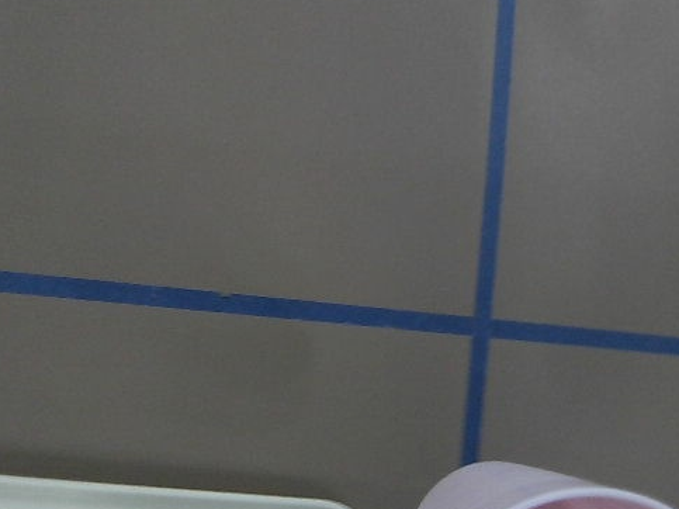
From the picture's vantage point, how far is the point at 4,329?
1.007 ft

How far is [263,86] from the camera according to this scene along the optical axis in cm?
34.2

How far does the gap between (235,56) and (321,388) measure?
174 millimetres

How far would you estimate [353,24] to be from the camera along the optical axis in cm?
35.3

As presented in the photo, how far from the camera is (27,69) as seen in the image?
327 millimetres

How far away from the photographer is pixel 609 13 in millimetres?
376

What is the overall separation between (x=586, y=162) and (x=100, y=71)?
0.849 ft

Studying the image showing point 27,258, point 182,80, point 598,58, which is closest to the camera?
point 27,258

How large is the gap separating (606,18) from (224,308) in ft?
0.89

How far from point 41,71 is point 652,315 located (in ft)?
1.11

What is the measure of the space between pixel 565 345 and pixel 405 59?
0.17 m

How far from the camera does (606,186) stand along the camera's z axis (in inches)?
14.13

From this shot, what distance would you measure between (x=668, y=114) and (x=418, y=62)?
5.86 inches

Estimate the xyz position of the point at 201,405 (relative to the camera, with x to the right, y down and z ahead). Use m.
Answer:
(-0.066, 0.072, 0.313)

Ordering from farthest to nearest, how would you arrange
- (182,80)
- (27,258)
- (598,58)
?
(598,58) → (182,80) → (27,258)

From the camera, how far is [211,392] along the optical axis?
31.4 centimetres

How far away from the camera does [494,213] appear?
1.141 feet

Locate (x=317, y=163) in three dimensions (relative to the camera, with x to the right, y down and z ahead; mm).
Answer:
(-11, -46, 339)

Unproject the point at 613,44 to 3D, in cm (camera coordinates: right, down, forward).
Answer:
(15.7, -12.0, 37.3)

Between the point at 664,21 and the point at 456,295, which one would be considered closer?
the point at 456,295

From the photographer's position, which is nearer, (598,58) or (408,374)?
(408,374)

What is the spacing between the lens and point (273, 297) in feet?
1.07

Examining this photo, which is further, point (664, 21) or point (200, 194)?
point (664, 21)
